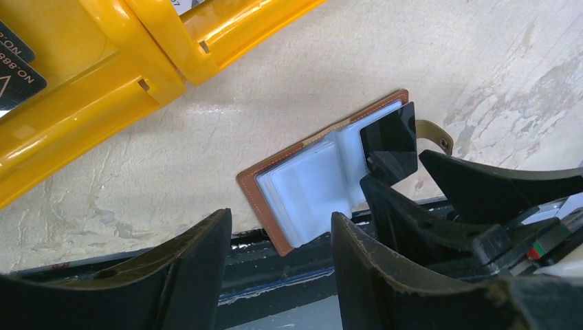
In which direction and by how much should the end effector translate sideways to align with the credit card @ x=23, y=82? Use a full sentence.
With respect to the gripper tips, the lateral displacement of the credit card @ x=23, y=82 is 11.0 centimetres to the left.
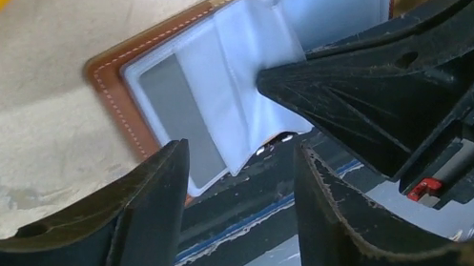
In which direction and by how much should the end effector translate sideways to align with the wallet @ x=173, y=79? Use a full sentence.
With respect to the gripper tips, the lateral displacement of the wallet @ x=173, y=79 is 3.0 centimetres to the left.
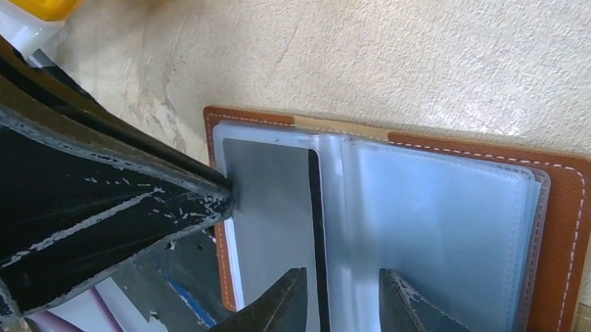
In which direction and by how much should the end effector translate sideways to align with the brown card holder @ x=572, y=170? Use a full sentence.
With respect to the gripper tips, the lateral displacement of the brown card holder @ x=572, y=170 is 5.7 centimetres to the right.
